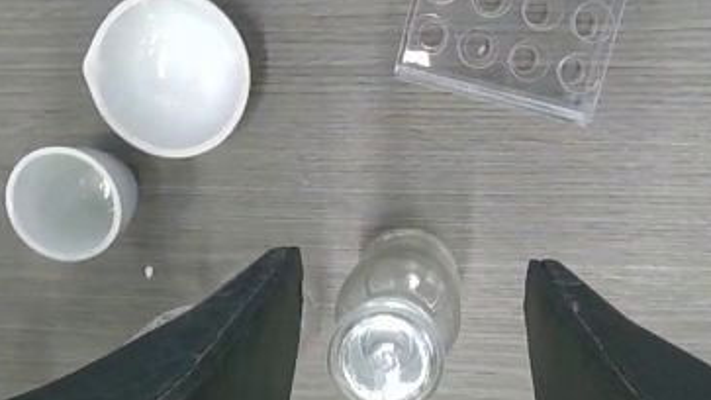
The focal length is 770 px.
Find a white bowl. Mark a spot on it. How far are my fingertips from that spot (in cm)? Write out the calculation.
Where the fingertips would meet: at (409, 278), depth ~ 14.9 cm
White bowl: at (167, 69), depth ~ 30.4 cm
Ahead = object depth - fingertip depth = 30.4 - 14.9 = 15.5 cm
Right of the fingertips ~ -9.9 cm
Down from the fingertips ~ -6.4 cm
Distance = sqrt(ahead**2 + right**2 + down**2) = sqrt(15.5**2 + (-9.9)**2 + (-6.4)**2) = 19.5 cm
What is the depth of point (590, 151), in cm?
31.5
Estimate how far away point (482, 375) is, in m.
0.34
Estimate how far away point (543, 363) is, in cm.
13.0
